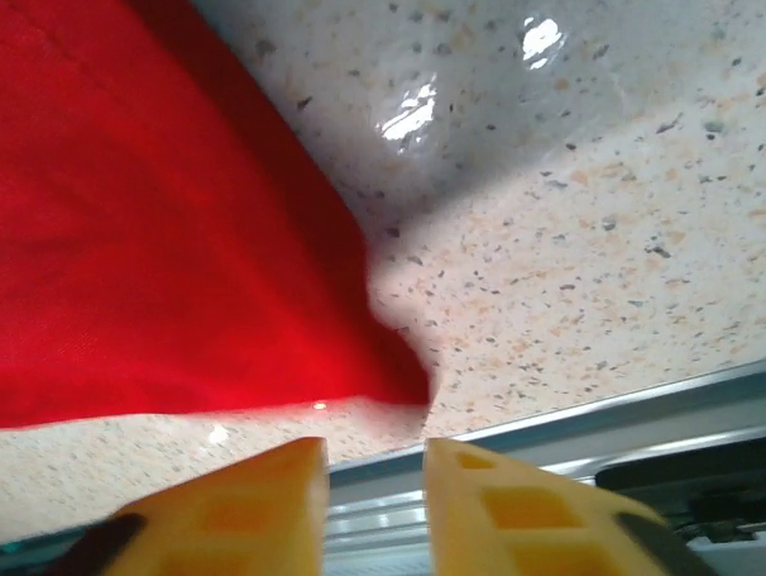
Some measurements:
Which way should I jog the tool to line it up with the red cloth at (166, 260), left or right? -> Pretty sure it's left.
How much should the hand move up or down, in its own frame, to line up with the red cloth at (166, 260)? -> Around 0.022 m up, I think.
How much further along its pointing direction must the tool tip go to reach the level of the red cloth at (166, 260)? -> That'd be 0.042 m.
